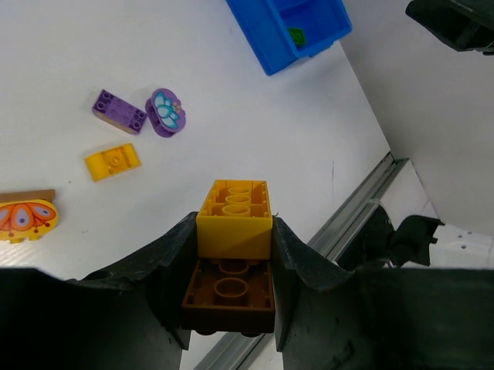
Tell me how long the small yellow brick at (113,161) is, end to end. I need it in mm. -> Approximately 60 millimeters
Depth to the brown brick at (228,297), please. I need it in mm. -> Approximately 109 millimeters
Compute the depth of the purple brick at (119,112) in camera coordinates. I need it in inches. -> Approximately 15.3 inches
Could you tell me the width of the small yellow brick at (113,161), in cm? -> Approximately 3.2 centimeters
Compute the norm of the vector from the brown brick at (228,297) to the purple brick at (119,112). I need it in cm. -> Approximately 34.9 centimeters
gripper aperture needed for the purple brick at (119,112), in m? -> Approximately 0.034 meters
